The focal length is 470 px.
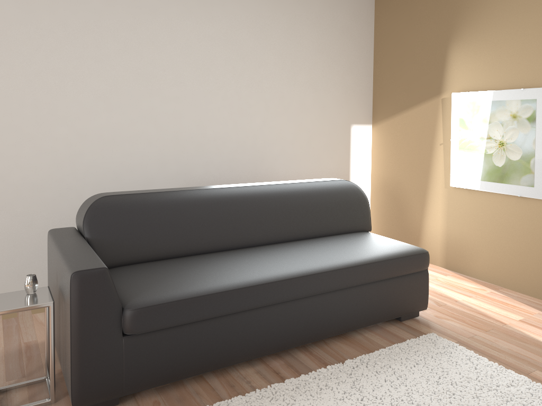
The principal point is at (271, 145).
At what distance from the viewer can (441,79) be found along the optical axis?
13.7ft

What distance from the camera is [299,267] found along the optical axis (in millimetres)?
2608

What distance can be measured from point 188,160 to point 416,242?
2293 millimetres

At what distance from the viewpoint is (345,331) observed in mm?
2735

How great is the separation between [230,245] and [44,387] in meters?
1.21

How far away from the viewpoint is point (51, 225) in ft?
11.1

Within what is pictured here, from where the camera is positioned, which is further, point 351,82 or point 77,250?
point 351,82

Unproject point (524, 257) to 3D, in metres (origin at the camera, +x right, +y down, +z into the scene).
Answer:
(1.93, 0.85, 3.54)

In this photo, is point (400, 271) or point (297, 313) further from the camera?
point (400, 271)

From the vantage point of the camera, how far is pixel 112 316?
203cm

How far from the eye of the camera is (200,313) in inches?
87.1

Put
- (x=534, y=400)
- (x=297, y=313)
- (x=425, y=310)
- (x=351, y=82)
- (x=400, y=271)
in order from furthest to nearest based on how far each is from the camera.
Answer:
(x=351, y=82) > (x=425, y=310) > (x=400, y=271) > (x=297, y=313) > (x=534, y=400)

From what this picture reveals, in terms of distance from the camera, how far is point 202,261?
267 centimetres

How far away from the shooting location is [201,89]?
12.9 feet

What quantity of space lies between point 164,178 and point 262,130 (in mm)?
1001

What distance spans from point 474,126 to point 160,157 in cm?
259

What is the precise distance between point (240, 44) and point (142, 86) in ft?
3.13

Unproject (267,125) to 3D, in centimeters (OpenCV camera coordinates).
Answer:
(-3, -18, 427)

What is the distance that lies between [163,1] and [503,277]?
348 centimetres

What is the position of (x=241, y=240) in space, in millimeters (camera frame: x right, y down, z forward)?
(-187, 605, 2970)

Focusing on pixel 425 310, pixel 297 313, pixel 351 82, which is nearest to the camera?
pixel 297 313

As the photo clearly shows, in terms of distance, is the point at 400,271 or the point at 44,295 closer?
the point at 44,295

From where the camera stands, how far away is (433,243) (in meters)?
4.27
